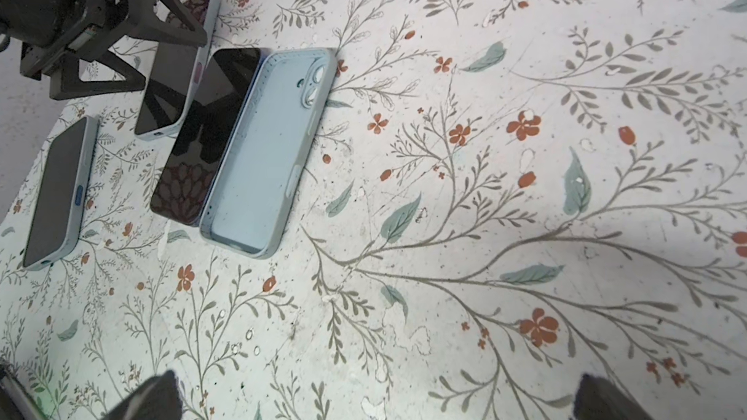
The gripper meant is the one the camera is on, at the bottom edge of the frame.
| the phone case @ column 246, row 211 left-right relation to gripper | left |
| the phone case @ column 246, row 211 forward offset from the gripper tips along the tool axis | 19.2 cm |
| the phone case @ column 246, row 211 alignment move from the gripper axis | left 9.4 cm; down 7.4 cm |
